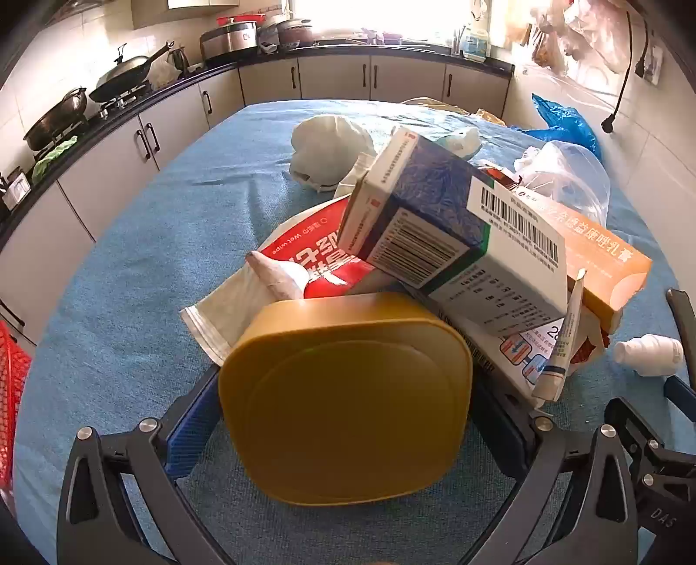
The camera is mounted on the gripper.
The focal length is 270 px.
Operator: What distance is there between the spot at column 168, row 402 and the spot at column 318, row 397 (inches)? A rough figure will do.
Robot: 4 in
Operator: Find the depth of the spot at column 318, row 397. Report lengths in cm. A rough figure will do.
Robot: 6 cm
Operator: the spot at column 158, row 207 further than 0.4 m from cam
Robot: no
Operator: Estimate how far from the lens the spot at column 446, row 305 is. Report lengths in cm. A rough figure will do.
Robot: 9 cm
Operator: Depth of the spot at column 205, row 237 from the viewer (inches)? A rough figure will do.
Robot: 7 in
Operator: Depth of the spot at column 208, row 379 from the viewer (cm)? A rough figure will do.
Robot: 9 cm
